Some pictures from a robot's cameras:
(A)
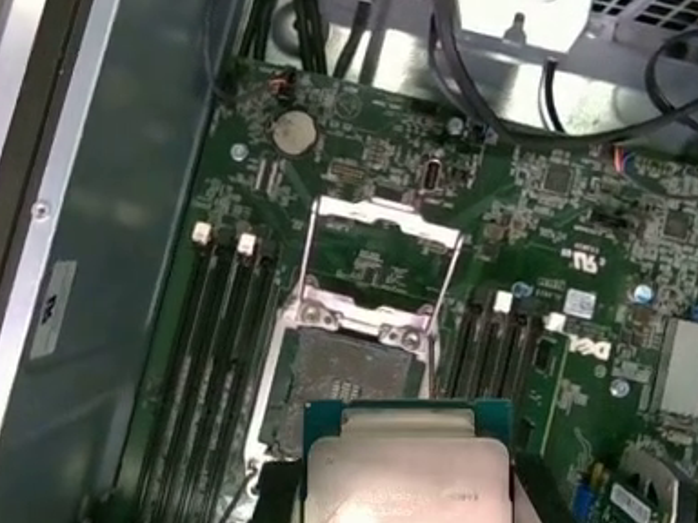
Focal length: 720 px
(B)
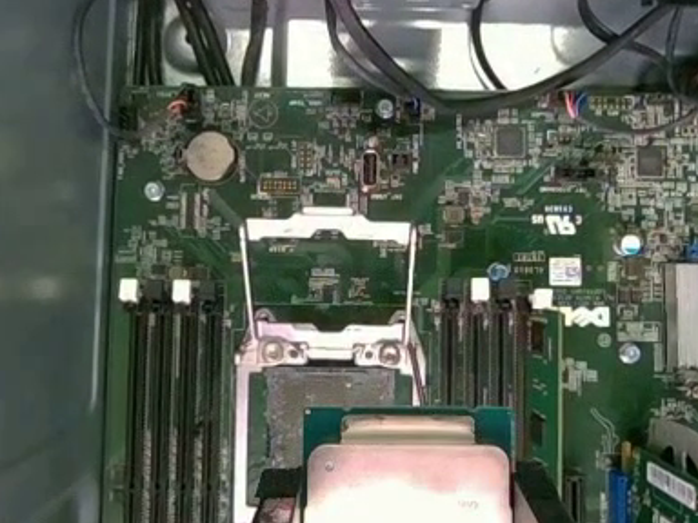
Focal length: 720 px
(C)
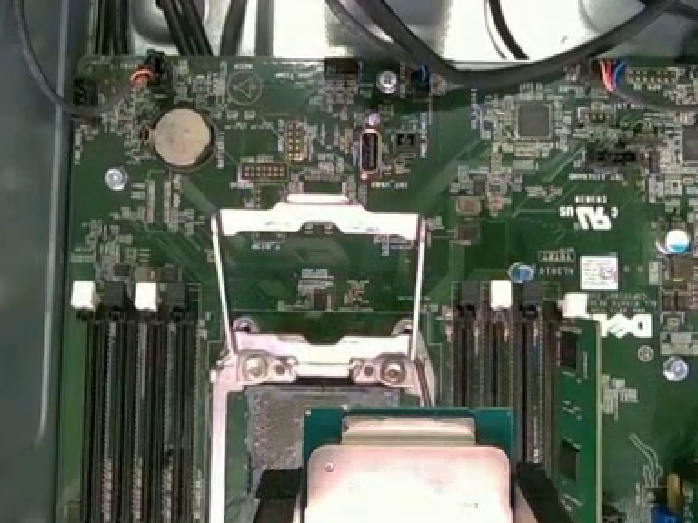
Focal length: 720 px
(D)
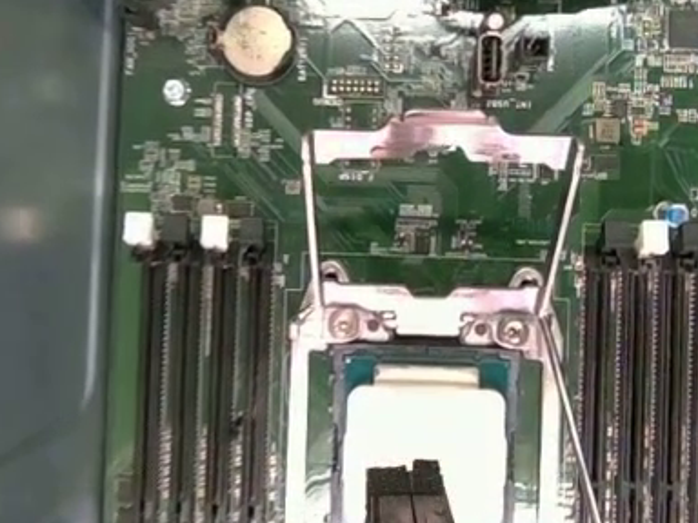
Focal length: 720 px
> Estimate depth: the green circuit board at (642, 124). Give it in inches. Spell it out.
eight inches
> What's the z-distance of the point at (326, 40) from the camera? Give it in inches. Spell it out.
eight inches
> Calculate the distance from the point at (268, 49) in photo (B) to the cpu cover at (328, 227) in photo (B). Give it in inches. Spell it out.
four inches
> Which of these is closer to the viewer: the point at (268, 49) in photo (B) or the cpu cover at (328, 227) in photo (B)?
the cpu cover at (328, 227) in photo (B)
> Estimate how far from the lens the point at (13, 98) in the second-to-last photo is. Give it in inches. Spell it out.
nine inches
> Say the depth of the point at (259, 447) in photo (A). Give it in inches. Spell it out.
thirteen inches
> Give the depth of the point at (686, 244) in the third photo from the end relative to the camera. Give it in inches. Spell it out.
eleven inches
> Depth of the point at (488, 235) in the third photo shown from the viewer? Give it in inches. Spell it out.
ten inches
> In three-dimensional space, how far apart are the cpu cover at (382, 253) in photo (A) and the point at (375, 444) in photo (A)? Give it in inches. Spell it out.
seven inches
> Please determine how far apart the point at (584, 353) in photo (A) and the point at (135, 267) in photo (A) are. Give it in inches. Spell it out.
eight inches
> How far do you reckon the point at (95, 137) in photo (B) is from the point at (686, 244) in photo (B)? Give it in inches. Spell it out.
nine inches
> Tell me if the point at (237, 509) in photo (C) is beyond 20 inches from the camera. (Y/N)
N
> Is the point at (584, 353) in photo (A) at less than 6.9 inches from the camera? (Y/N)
N
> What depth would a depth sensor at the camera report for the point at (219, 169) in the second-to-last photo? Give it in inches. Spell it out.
ten inches
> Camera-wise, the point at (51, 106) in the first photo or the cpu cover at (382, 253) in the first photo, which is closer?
the point at (51, 106) in the first photo
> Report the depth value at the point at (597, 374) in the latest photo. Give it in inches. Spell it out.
eight inches
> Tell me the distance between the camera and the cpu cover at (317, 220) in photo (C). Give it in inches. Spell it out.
ten inches
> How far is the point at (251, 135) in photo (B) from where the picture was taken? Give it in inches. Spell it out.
twelve inches
